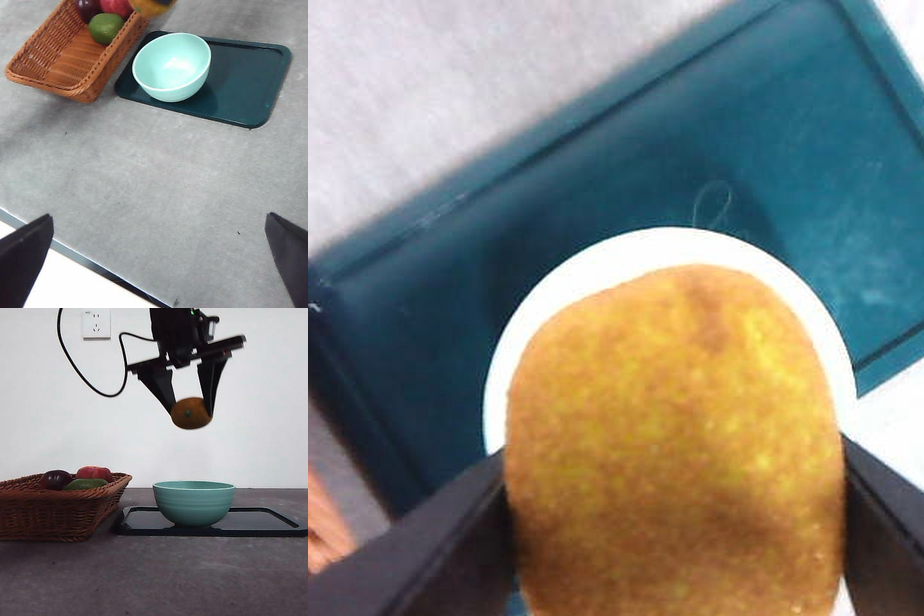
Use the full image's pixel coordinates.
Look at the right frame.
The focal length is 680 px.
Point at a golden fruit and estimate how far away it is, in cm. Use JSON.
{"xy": [678, 456], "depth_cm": 9.7}
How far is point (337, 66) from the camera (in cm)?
28.3
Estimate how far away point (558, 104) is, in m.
0.286
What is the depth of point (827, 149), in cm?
28.8
